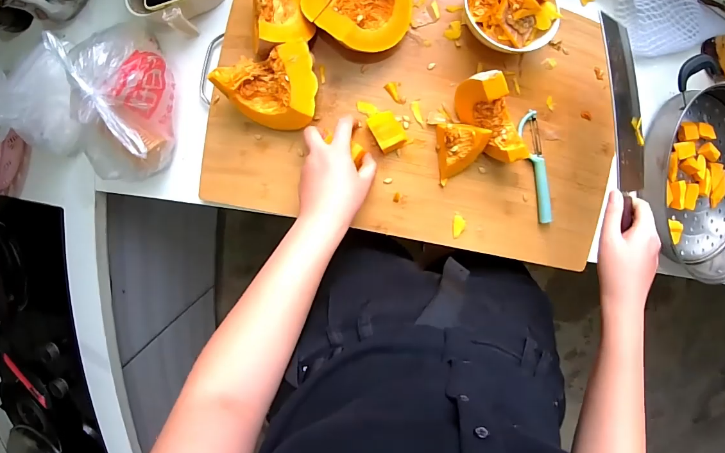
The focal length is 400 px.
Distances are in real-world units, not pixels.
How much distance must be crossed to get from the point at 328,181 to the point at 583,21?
41.7 centimetres

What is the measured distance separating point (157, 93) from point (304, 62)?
202mm

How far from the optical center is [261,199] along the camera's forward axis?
1.691 feet

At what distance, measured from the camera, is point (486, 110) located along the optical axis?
0.421m

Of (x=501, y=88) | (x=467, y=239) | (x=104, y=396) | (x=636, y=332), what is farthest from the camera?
(x=104, y=396)

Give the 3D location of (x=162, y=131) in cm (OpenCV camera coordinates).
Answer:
(-27.4, -13.2, 48.3)

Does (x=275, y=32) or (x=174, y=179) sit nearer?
(x=275, y=32)

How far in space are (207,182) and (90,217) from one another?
245 millimetres

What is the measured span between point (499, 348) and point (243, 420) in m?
0.241

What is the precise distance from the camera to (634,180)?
36.9 cm

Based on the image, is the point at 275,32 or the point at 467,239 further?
the point at 467,239

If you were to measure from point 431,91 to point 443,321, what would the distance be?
28.6 cm

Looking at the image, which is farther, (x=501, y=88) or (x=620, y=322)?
(x=501, y=88)

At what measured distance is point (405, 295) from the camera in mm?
387

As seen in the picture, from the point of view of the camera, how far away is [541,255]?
19.72 inches

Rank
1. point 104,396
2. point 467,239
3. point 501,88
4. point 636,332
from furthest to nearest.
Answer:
point 104,396, point 467,239, point 501,88, point 636,332

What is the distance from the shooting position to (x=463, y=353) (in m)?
0.315

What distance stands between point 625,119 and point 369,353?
1.191 feet

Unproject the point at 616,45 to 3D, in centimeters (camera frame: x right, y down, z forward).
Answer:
(27.8, -20.5, 33.8)

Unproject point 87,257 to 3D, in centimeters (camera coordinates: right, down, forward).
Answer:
(-47.6, 4.6, 56.1)

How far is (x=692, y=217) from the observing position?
1.626ft

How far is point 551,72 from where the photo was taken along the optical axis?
0.454 metres

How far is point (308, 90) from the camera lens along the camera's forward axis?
0.429 metres
